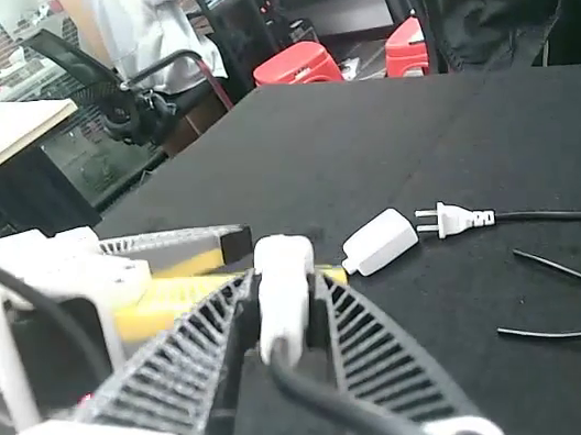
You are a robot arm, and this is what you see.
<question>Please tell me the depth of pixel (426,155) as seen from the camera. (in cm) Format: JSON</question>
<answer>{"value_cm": 41}</answer>
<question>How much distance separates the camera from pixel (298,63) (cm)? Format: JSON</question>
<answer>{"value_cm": 155}</answer>
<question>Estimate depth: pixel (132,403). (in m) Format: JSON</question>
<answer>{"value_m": 0.09}</answer>
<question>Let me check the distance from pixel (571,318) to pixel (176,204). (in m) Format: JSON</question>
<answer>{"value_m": 0.41}</answer>
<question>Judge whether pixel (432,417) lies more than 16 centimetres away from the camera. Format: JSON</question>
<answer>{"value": false}</answer>
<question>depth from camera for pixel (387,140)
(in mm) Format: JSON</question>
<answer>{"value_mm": 454}</answer>
